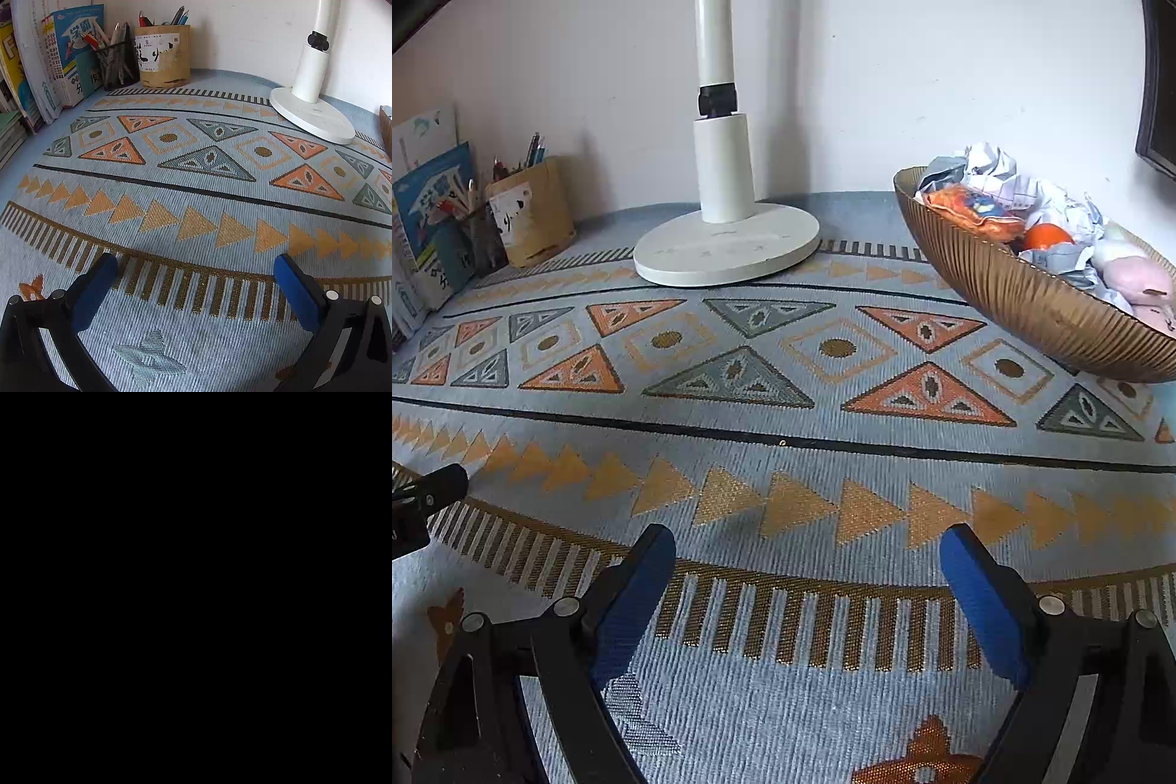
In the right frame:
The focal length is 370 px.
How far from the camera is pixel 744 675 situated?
9.2 cm

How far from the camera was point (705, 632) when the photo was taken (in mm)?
103

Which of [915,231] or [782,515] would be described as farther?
[915,231]

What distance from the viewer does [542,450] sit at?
161mm

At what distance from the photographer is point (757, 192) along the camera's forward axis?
1.180 feet

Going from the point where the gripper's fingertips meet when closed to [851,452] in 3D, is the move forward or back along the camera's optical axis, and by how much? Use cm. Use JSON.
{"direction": "forward", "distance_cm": 2.6}

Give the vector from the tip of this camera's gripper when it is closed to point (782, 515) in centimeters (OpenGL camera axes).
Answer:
(-0.9, 0.3, -0.8)

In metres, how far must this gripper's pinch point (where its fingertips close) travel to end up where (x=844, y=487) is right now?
0.02

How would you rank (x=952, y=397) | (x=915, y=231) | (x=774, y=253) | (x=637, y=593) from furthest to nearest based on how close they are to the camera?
(x=774, y=253) > (x=915, y=231) > (x=952, y=397) > (x=637, y=593)

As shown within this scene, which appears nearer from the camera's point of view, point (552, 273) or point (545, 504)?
point (545, 504)

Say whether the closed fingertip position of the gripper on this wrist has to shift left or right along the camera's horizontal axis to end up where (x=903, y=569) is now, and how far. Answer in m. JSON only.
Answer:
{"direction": "right", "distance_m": 0.033}

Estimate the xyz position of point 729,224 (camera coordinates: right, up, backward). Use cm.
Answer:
(-4.9, 14.7, -30.2)

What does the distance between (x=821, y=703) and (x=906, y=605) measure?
0.144ft

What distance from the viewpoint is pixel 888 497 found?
0.14m

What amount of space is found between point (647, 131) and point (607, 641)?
441mm

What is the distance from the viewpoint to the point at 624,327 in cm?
22.9

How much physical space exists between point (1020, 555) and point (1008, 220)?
159mm

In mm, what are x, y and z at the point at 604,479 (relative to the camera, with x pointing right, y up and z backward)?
(-80, -37, -147)

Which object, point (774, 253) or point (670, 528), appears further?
point (774, 253)

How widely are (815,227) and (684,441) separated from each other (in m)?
0.21

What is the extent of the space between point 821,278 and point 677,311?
0.10 metres

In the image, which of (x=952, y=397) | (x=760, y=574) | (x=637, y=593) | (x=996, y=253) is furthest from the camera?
(x=952, y=397)

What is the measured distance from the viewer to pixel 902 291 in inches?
9.54

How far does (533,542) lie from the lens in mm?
125

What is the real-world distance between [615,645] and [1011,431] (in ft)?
0.58

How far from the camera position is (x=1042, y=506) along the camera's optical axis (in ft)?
0.41

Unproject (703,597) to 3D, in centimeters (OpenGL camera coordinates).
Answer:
(-2.9, -6.9, -11.1)
